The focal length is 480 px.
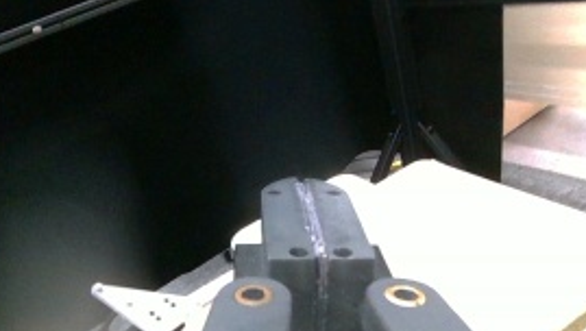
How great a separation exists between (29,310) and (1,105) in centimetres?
61.8

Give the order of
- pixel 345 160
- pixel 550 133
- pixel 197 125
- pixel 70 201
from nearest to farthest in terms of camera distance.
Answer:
pixel 70 201
pixel 197 125
pixel 345 160
pixel 550 133

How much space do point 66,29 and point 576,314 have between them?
1.23m

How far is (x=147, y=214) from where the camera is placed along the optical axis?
1447 mm

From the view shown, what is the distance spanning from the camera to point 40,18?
114.2 cm

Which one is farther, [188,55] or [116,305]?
[188,55]

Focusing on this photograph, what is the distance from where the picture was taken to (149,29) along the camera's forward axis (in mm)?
1293

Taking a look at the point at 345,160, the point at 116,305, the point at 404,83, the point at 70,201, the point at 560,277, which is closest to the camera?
the point at 116,305

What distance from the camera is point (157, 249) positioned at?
1.51m

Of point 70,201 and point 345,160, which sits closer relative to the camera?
point 70,201

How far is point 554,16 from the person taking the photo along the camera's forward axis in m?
1.58

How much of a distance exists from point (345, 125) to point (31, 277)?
1.16 meters

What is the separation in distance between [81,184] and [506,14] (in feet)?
4.94

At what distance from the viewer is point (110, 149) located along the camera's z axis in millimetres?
1325

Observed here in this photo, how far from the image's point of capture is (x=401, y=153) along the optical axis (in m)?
1.83

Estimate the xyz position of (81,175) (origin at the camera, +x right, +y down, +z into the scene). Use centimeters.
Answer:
(-60.1, 2.8, 130.2)

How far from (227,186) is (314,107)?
41.2cm

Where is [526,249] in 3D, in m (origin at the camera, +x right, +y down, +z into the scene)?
(0.271, 0.099, 0.568)

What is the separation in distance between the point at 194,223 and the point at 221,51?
1.840ft

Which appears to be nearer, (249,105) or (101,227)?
(101,227)

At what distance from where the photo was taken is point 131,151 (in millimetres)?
1363

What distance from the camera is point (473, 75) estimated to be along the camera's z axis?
147.3 centimetres

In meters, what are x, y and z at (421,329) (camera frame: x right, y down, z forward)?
(0.017, 0.022, 0.062)
